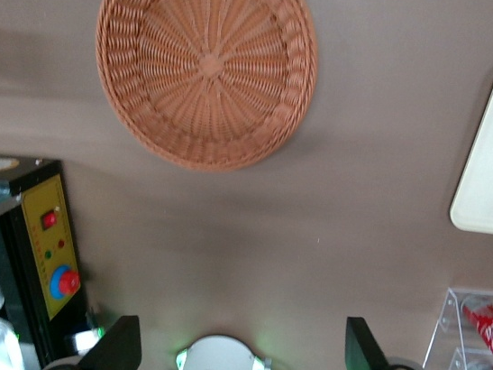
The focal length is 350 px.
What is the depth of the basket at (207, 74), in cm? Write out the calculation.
True size: about 29.5 cm
Edges: (100, 79), (316, 79)
Size in pixels = 316 - 100 = 216 px
Distance = focal length * true size / size in pixels = 350 * 29.5 / 216 = 47.8 cm
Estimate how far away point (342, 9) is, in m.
0.472
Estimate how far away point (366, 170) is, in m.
0.563
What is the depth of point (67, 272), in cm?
60.6
